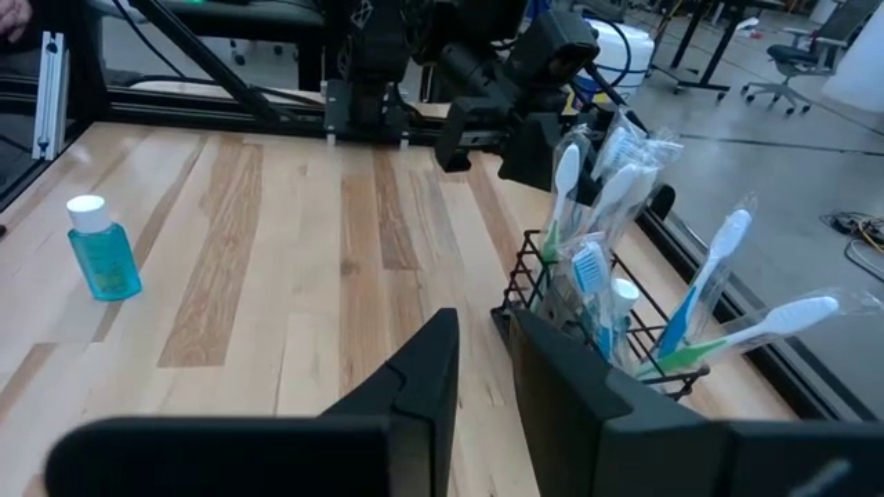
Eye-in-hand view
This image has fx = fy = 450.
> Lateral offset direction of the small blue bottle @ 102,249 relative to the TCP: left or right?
Left.
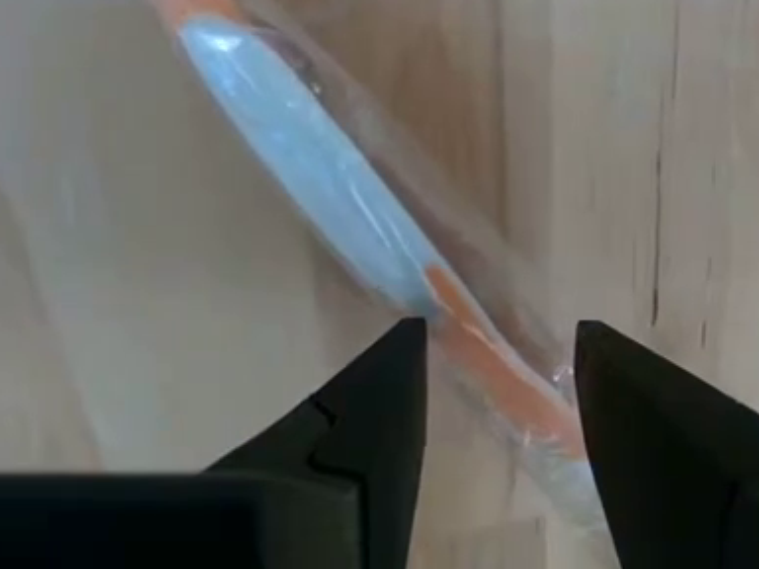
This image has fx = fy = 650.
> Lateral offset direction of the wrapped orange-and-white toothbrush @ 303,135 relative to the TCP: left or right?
Left.
